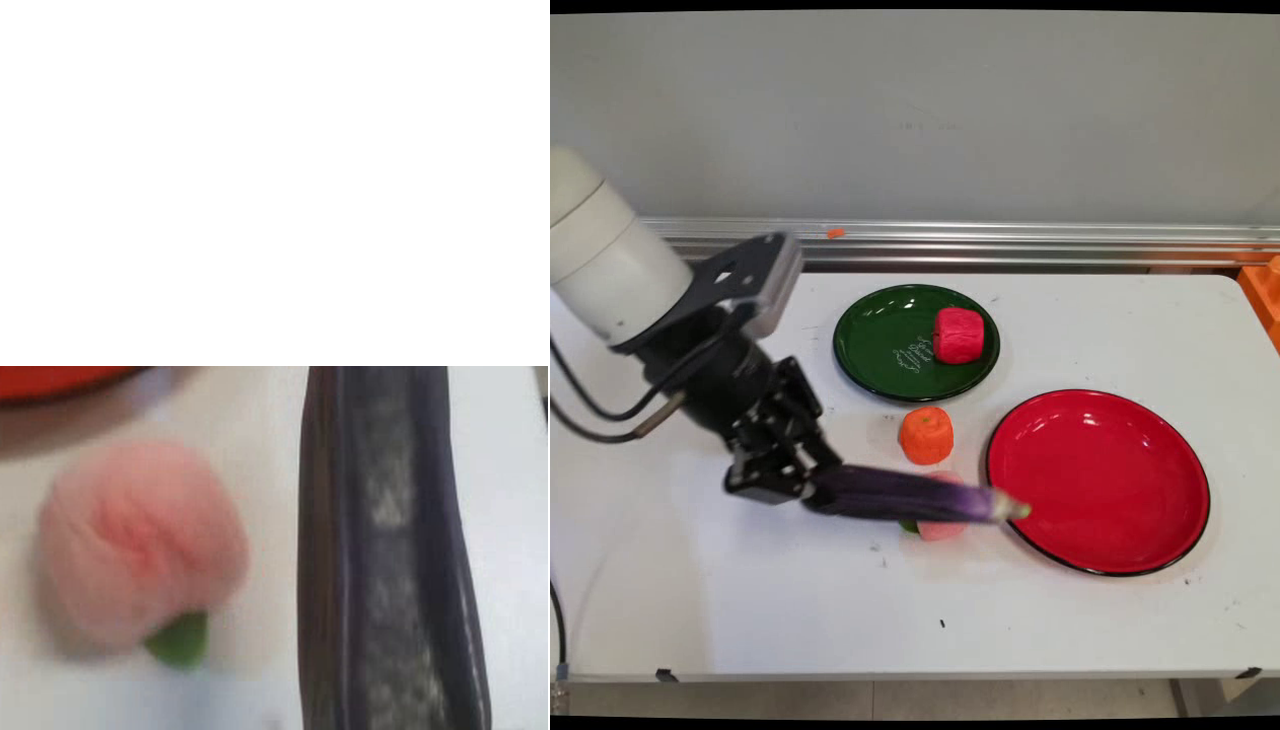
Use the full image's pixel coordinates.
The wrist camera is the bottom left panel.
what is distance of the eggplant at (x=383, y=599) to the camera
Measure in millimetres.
Around 184 mm.
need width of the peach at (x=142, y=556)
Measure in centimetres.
It measures about 6.7 cm.
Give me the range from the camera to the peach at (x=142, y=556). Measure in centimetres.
It's about 30.6 cm away.
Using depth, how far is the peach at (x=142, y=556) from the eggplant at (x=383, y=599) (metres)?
0.136 m or so.
